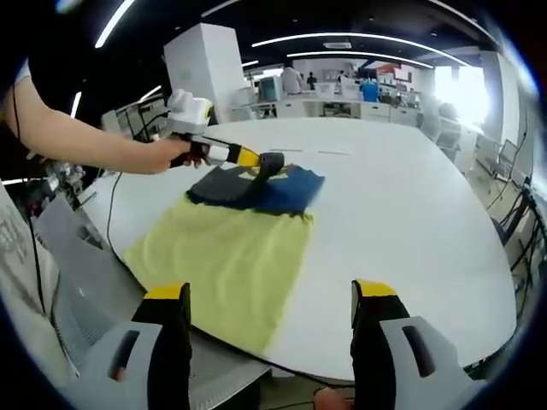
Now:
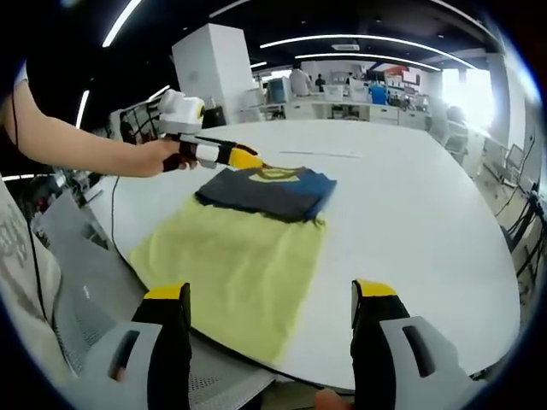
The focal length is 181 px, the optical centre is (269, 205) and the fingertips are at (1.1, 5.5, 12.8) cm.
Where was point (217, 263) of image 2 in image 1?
[209, 260]
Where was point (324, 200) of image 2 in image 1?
[312, 196]
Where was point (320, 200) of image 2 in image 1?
[308, 196]
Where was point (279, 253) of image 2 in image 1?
[268, 248]
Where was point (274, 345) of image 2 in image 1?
[264, 336]
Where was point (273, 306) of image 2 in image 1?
[263, 299]
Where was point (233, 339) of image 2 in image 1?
[224, 331]
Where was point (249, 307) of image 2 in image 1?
[240, 300]
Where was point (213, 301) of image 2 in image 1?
[205, 295]
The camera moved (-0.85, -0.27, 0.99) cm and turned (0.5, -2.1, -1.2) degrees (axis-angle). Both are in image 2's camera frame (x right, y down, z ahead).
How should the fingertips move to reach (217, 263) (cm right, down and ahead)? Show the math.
Match in image 1: (209, 260)
Lens distortion: small
Corrected for the turn = (209, 260) rotated by (-0.5, 2.1, 1.2) degrees = (215, 260)
Parallax in y = 260 - 263 = -3 px, too small to triangulate
Depth ≈ 27.6 cm
Right of the camera ≈ -8.5 cm
Down from the camera ≈ 9.4 cm
Offset = (right, down, depth) - fingertips = (-8.5, 9.4, 27.6) - (1.1, 5.5, 12.8) = (-9.6, 3.9, 14.8) cm
Between the fingers? no
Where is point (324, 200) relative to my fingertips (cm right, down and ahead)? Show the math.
Match in image 1: (312, 196)
Lens distortion: small
Corrected for the turn = (312, 196) rotated by (-0.5, 2.1, 1.2) degrees = (319, 198)
Parallax in x = 319 - 324 = -5 px, too small to triangulate
Depth ≈ 35.2 cm
Right of the camera ≈ 10.9 cm
Down from the camera ≈ -1.1 cm
Offset = (right, down, depth) - fingertips = (10.9, -1.1, 35.2) - (1.1, 5.5, 12.8) = (9.8, -6.6, 22.4) cm
Between the fingers? no
